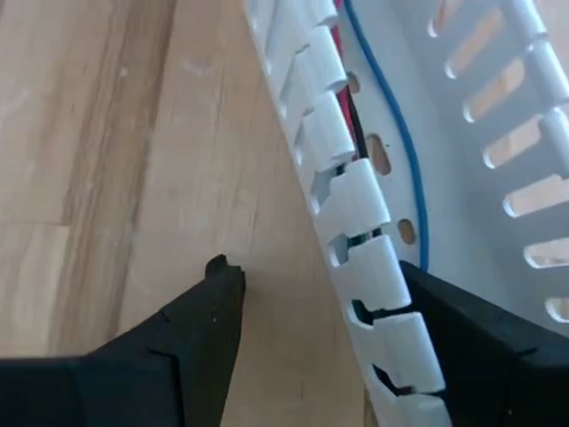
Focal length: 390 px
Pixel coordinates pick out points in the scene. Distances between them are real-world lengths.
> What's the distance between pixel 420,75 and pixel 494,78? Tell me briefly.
Around 2.7 cm.
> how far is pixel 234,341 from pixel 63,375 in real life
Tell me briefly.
About 5.9 cm apart.
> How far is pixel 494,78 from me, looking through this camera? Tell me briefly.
It's roughly 11.3 cm from the lens.
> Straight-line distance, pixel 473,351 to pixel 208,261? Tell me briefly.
Just about 7.1 cm.
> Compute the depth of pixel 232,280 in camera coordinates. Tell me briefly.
9.3 cm or so.
